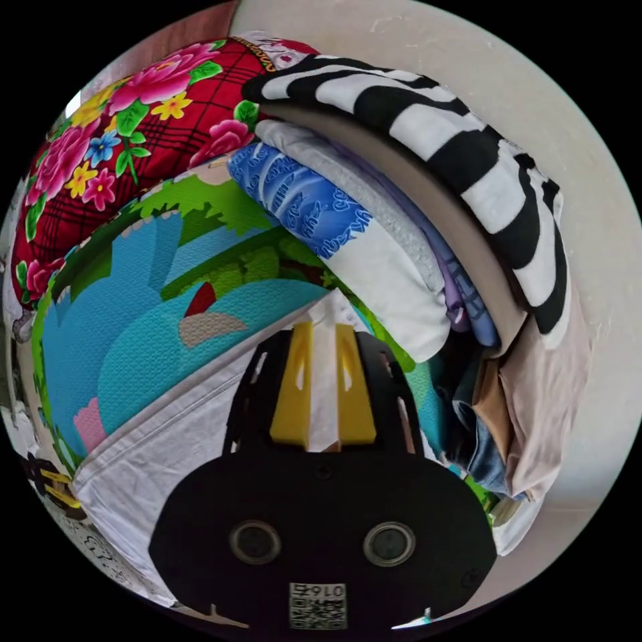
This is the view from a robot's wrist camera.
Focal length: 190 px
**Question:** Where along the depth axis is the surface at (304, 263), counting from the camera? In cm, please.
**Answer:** roughly 30.5 centimeters

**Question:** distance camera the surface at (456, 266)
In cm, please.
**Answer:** roughly 21.3 centimeters

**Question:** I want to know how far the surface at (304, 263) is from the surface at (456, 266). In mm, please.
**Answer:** roughly 233 millimeters

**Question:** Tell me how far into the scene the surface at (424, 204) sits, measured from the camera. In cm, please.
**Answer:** roughly 18.6 centimeters

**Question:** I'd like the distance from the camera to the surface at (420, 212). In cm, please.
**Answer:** roughly 20.2 centimeters

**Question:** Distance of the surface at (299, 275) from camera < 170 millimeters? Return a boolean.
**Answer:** false

